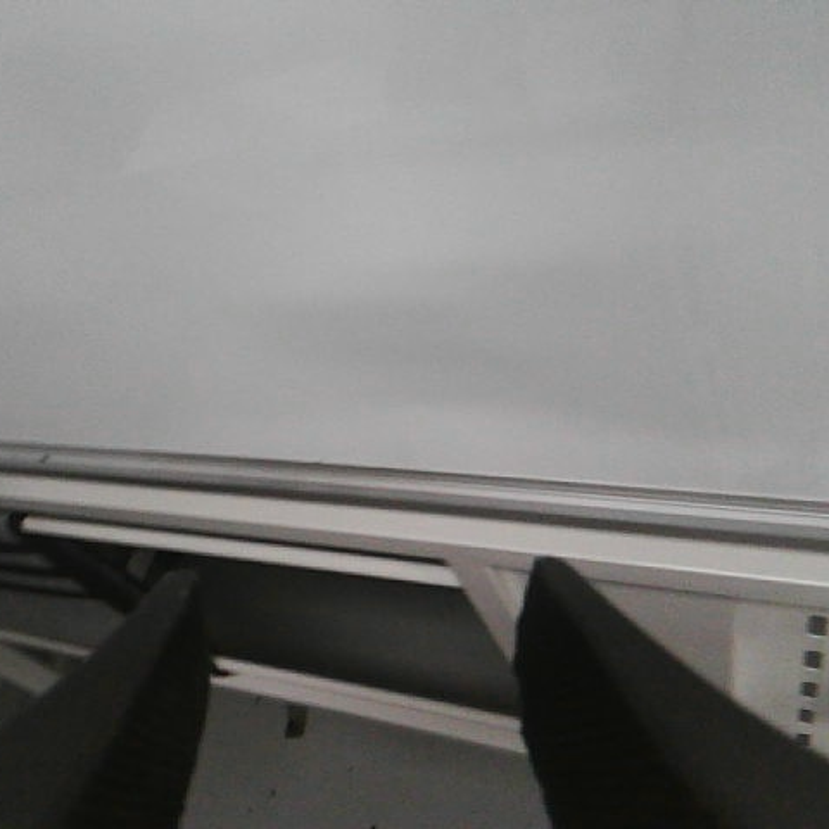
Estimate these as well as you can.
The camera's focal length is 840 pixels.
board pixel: <361, 227>
